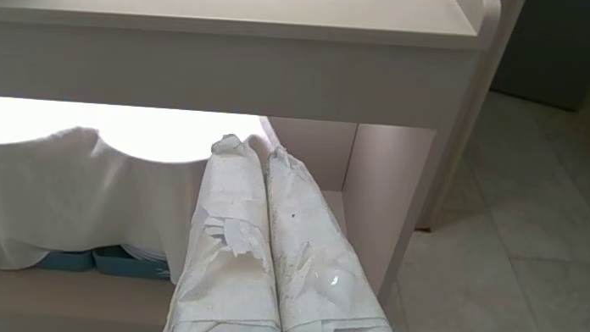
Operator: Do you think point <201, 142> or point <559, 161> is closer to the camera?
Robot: Point <201, 142>.
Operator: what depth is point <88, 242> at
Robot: 81.3 cm.
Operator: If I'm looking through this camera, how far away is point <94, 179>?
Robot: 75.3 cm.
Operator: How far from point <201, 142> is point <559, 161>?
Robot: 151.2 cm.
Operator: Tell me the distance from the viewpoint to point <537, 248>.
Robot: 161.8 cm.
